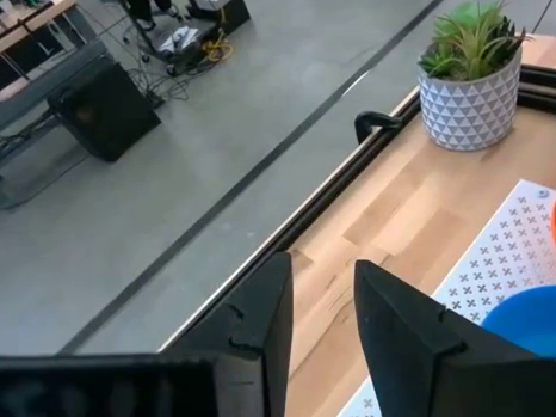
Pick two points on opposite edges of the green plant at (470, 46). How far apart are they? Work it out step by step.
Physical span: about 9.3 cm
Opposite edges: (452, 12), (486, 74)
Span in the image = sqrt((486 - 452)^2 + (74 - 12)^2) = 71 px
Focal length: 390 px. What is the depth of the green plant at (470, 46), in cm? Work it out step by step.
Distance from the camera = focal length * physical span / span in the image = 390 * 9.3 / 71 = 51.1 cm
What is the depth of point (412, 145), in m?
0.62
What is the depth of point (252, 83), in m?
2.66
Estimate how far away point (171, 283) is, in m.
1.75
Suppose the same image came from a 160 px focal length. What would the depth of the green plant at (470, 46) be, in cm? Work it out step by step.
Distance from the camera = focal length * physical span / span in the image = 160 * 9.3 / 71 = 21.0 cm
